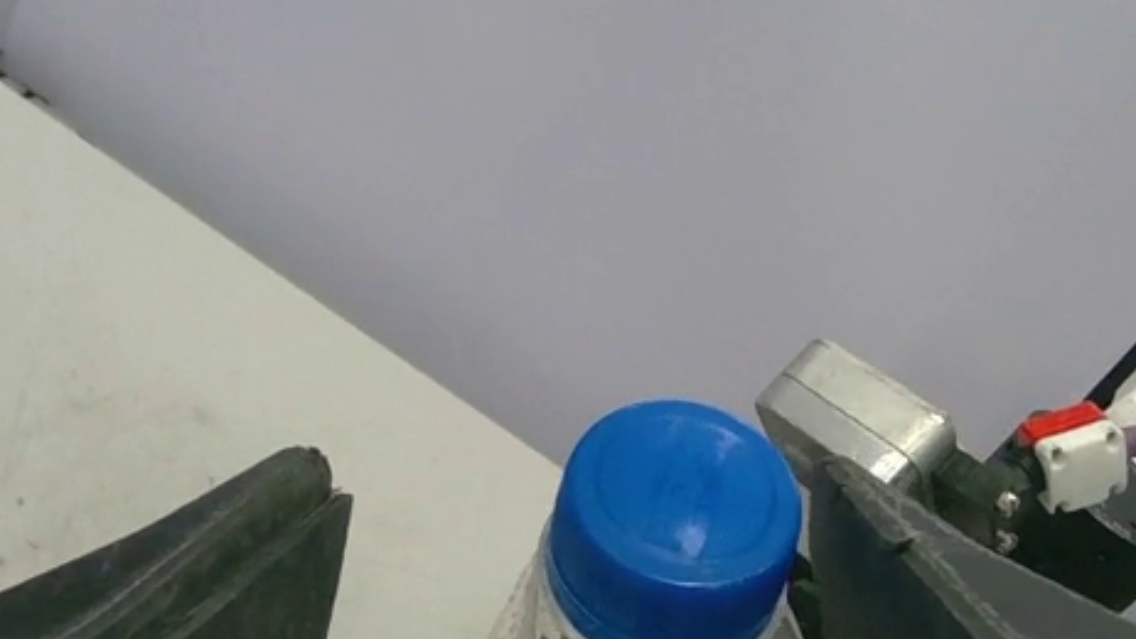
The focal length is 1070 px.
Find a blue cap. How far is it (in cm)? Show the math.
Location: (672, 537)
Endpoints: (557, 502), (791, 569)
Span in the image = √((791 - 557)² + (569 - 502)²) = 243 px
Actual span ≈ 3.0 cm
Depth = focal length · actual span / span in the image = 1070 · 3.0 / 243 = 13.2 cm
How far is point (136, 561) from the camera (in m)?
0.099
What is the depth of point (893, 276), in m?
0.773
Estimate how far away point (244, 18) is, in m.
0.822
